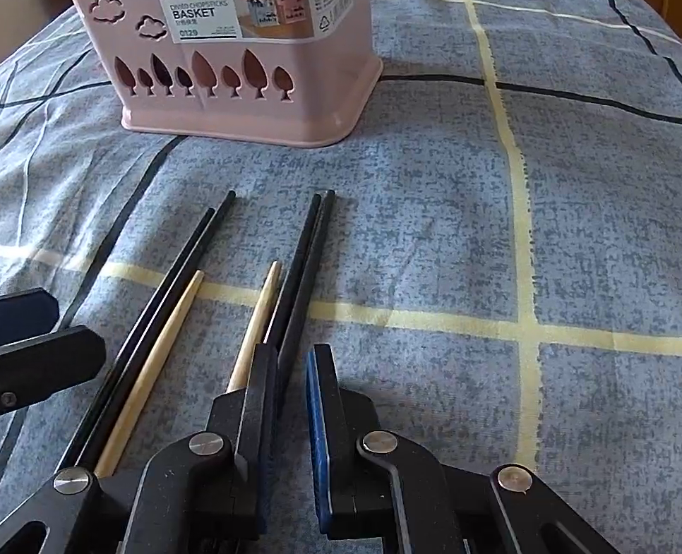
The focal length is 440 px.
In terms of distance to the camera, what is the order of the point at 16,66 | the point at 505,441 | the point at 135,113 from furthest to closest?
the point at 16,66 → the point at 135,113 → the point at 505,441

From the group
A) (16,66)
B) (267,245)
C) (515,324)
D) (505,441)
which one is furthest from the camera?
(16,66)

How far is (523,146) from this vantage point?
183mm

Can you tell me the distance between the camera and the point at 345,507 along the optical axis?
69 mm

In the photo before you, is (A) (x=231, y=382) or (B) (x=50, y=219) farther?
(B) (x=50, y=219)

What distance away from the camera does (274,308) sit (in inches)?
5.77

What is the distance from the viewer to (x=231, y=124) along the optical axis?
0.20m

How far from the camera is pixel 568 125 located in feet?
0.63

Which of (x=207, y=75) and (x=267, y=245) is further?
(x=207, y=75)

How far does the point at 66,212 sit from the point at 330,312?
14.5 centimetres

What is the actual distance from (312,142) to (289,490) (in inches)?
5.93

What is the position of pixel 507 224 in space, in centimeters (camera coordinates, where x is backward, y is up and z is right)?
(-15.8, 1.9, 6.4)

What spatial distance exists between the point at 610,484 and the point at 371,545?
7.2cm

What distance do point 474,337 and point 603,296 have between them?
5.4 cm

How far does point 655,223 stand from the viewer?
15.0 cm

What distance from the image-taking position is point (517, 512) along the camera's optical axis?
6.3cm

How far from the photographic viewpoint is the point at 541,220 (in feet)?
0.51

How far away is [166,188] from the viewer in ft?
0.60

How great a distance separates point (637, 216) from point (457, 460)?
12.7 centimetres

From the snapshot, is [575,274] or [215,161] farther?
[215,161]

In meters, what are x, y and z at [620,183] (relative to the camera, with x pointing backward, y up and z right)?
(-0.165, 0.039, 0.129)

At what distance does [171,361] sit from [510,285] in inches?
4.64

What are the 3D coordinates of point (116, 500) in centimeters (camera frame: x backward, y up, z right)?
(-6.4, -4.2, -4.0)
